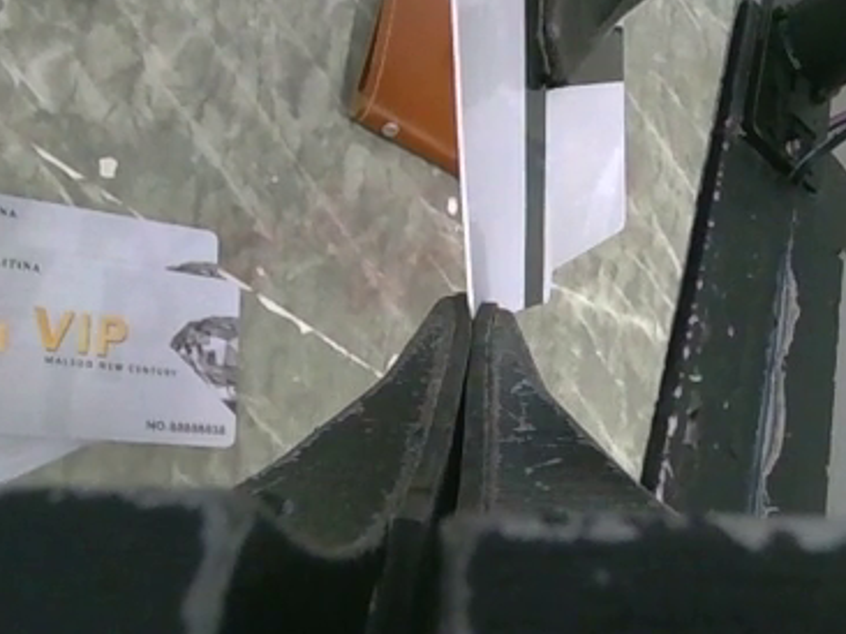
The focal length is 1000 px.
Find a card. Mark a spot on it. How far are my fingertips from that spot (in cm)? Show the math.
Where the fingertips would meet: pixel (478, 327), depth ≈ 14.9 cm
Card: pixel (91, 343), depth ≈ 29.1 cm
Forward = object depth − fingertip depth = 29.1 − 14.9 = 14.2 cm
Right of the fingertips ≈ -11.9 cm
Down from the fingertips ≈ 2.2 cm
Total distance = √(forward² + right² + down²) = √(14.2² + (-11.9)² + 2.2²) = 18.7 cm
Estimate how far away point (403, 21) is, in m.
0.42
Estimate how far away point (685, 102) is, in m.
0.56
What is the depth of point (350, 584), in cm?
4.3
